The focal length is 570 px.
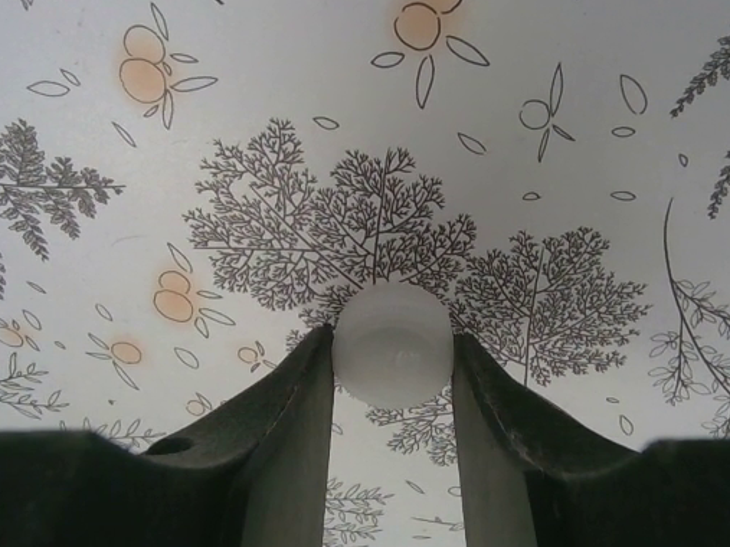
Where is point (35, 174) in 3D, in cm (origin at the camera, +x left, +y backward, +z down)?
(8.0, -14.2, -2.4)

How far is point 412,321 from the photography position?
0.137 meters

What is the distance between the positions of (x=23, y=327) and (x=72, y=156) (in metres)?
0.059

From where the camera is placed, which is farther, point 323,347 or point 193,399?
point 193,399

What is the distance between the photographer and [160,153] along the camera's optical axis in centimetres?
13.6

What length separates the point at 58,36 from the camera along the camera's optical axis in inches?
4.90

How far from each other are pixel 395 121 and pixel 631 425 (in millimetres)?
115

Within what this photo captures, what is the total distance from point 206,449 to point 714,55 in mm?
121

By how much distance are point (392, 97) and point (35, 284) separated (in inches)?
4.32

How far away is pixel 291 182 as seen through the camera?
0.446 ft

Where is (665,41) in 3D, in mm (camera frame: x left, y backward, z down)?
(-62, -112, -48)

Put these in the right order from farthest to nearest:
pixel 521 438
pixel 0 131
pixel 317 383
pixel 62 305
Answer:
pixel 62 305 > pixel 0 131 > pixel 317 383 > pixel 521 438

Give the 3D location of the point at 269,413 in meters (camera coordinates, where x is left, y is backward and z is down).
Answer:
(0.015, -0.090, 0.022)

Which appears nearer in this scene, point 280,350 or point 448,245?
point 448,245

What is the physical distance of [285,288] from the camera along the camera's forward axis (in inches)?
5.97

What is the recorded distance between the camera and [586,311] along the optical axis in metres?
0.146

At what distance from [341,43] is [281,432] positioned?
0.080 m

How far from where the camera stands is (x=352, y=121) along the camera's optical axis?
0.127 metres

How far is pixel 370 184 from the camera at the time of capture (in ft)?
0.441

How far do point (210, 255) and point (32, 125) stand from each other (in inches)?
1.96

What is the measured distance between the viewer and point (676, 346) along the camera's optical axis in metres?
0.149

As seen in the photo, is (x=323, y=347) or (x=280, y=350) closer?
(x=323, y=347)

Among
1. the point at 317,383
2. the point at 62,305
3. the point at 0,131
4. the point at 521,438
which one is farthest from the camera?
the point at 62,305
